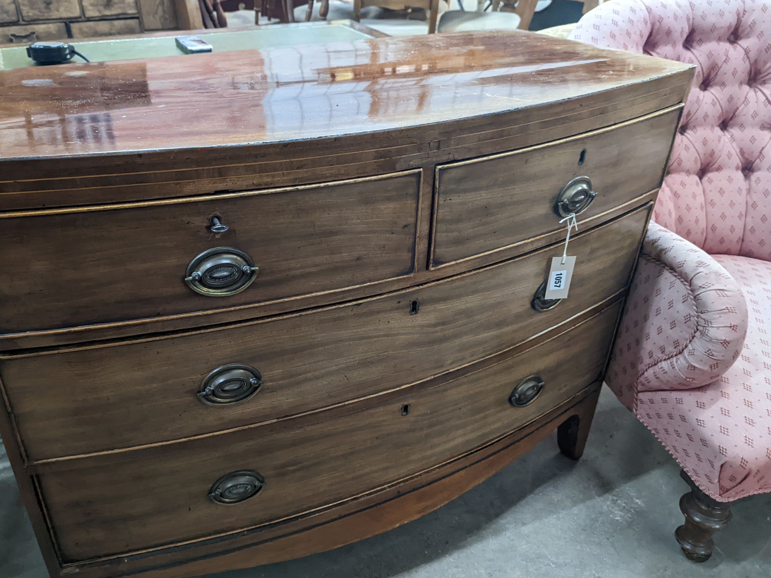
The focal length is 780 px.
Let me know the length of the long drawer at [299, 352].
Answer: 0.95 m
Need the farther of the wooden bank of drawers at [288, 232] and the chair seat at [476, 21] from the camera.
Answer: the chair seat
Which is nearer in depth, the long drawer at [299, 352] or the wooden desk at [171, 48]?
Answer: the long drawer
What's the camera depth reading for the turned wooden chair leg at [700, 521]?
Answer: 1.50 m
